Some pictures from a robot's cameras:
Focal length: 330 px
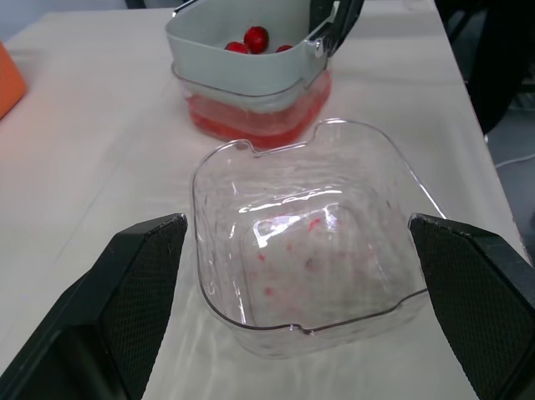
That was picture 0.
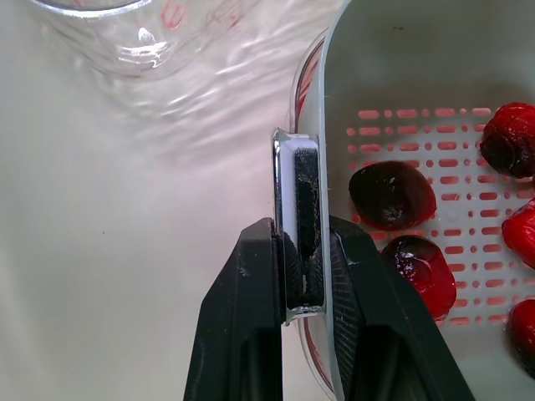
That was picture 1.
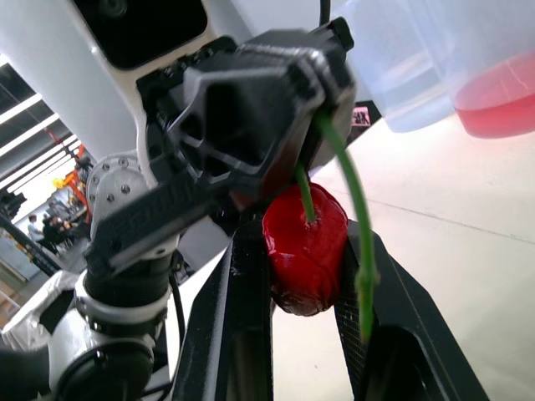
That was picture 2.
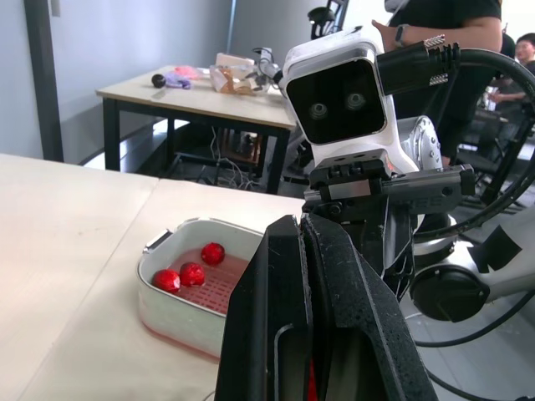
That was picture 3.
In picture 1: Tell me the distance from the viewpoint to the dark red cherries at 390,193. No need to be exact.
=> approx. 13 centimeters
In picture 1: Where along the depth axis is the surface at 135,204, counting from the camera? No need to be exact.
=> approx. 18 centimeters
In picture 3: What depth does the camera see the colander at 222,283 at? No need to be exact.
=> approx. 40 centimeters
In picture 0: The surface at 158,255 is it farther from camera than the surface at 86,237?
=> no
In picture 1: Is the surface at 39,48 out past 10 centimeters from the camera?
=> yes
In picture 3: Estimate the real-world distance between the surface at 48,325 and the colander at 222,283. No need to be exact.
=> approx. 18 centimeters
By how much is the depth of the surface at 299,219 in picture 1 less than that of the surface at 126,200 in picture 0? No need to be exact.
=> 26 centimeters
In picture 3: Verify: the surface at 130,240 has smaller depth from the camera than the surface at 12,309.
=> no
